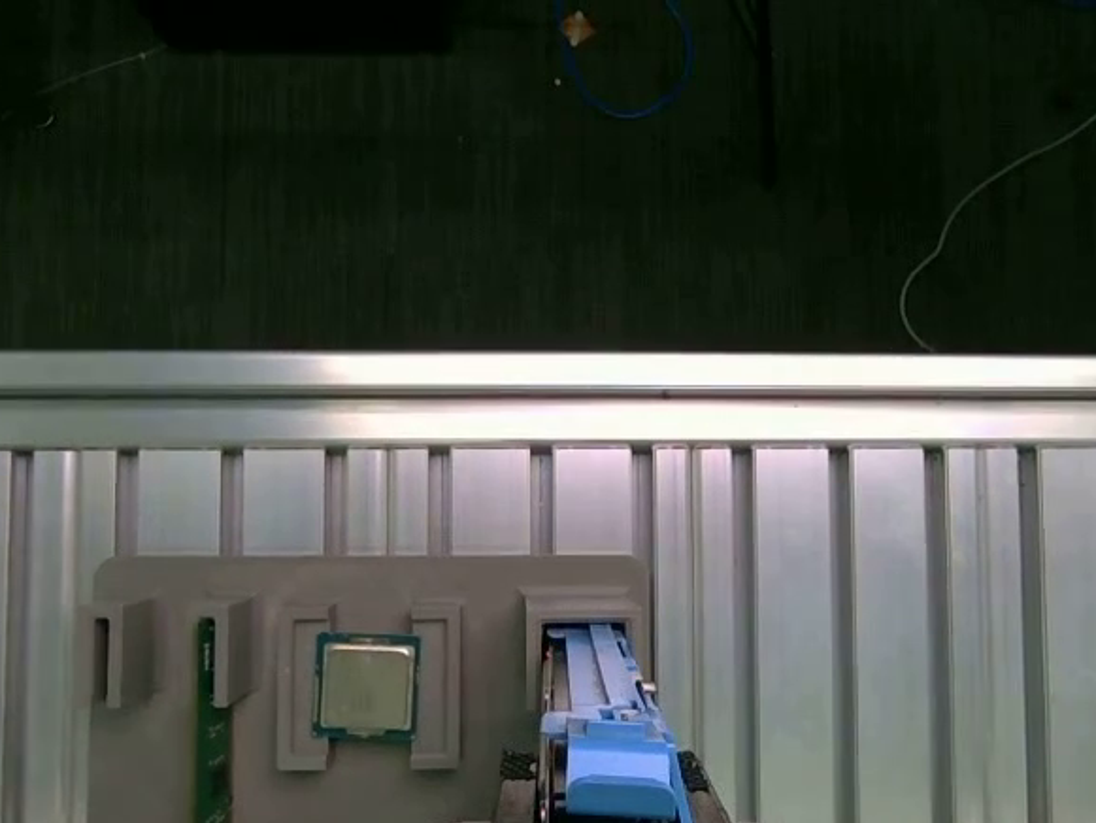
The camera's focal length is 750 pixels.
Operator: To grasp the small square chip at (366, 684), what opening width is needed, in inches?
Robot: 1.4
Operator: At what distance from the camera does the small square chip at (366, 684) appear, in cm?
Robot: 26.5
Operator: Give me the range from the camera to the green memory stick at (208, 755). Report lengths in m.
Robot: 0.256
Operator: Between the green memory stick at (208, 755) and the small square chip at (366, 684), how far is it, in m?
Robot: 0.058
